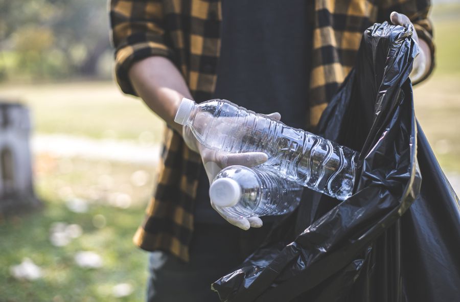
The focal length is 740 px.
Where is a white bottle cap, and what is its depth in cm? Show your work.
Location: (225, 192)
Opposite edges: (209, 190), (240, 194)
Apparent size = sqrt((240 - 209)^2 + (194 - 190)^2) = 31 px
Physical size ≈ 3.1 cm
Depth = focal length * physical size / apparent size = 740 * 3.1 / 31 = 74.0 cm
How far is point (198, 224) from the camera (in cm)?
97.8
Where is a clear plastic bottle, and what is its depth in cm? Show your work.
Location: (275, 142)
Opposite edges: (179, 107), (353, 178)
Apparent size = sqrt((353 - 179)^2 + (178 - 107)^2) = 188 px
Physical size ≈ 21.3 cm
Depth = focal length * physical size / apparent size = 740 * 21.3 / 188 = 83.8 cm
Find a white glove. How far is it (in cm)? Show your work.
Location: (223, 162)
Opposite edges: (205, 117), (253, 227)
Apparent size = sqrt((253 - 205)^2 + (227 - 117)^2) = 120 px
Physical size ≈ 12.5 cm
Depth = focal length * physical size / apparent size = 740 * 12.5 / 120 = 77.1 cm
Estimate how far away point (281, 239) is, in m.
0.851
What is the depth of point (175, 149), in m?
0.988
